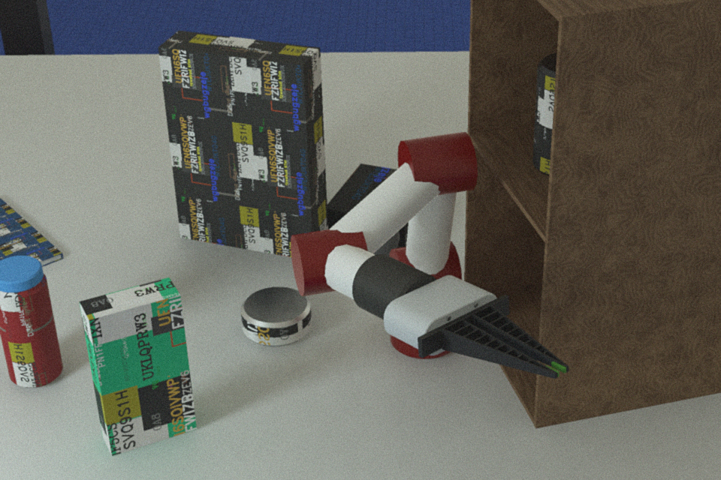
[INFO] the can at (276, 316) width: 0.08 m.
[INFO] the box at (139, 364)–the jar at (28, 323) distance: 0.17 m.
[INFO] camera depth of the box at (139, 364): 1.31 m.
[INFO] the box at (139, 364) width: 0.10 m.
